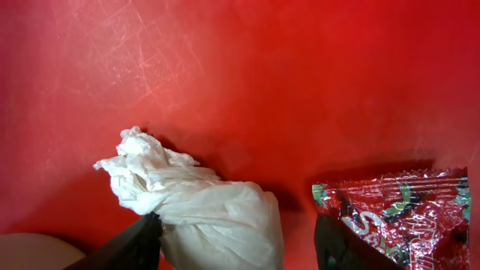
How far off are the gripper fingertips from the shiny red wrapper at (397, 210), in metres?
0.063
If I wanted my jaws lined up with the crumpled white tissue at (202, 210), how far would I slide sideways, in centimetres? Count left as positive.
+1.3
